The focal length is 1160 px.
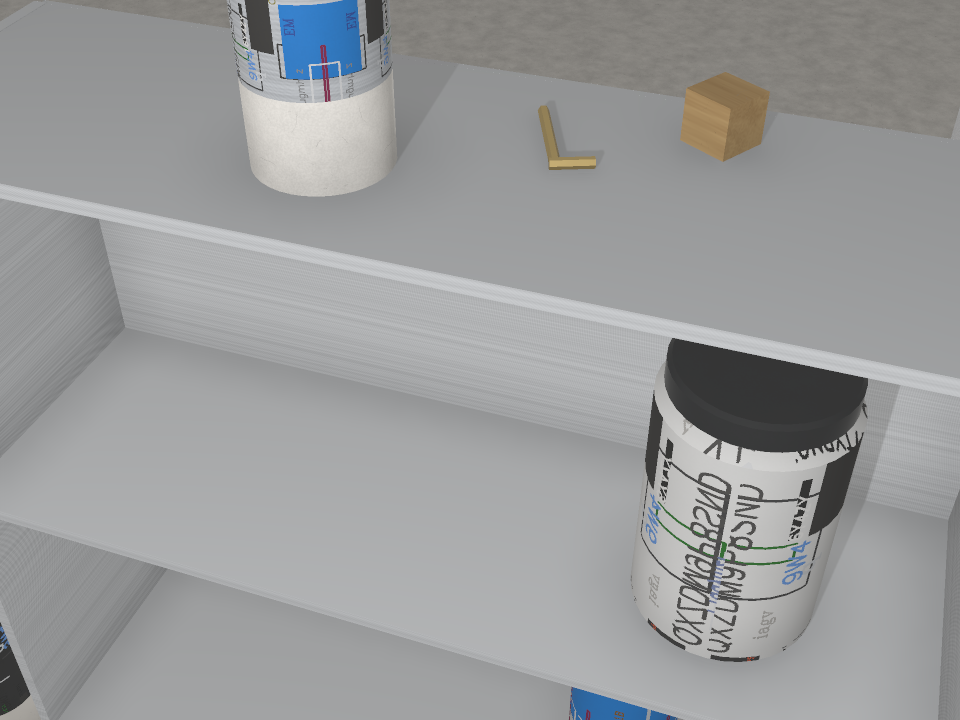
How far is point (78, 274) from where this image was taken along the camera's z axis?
676mm

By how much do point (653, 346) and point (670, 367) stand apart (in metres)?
0.13

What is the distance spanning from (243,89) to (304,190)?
0.144 feet

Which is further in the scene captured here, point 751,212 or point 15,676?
point 15,676

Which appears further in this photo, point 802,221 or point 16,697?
point 16,697

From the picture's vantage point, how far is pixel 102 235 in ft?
2.27

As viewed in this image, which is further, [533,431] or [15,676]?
[15,676]

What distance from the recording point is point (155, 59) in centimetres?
54.9

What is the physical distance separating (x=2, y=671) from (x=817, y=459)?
743mm

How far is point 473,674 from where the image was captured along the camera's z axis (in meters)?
0.78

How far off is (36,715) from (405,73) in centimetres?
72.4

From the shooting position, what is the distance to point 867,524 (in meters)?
0.60

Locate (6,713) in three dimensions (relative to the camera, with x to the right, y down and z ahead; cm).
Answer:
(-39.5, 29.5, 96.7)

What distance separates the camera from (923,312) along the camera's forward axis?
0.39 m

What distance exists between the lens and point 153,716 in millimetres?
759

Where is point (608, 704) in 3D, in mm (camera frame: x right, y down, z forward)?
(74, 199, 669)

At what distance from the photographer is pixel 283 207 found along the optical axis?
447mm
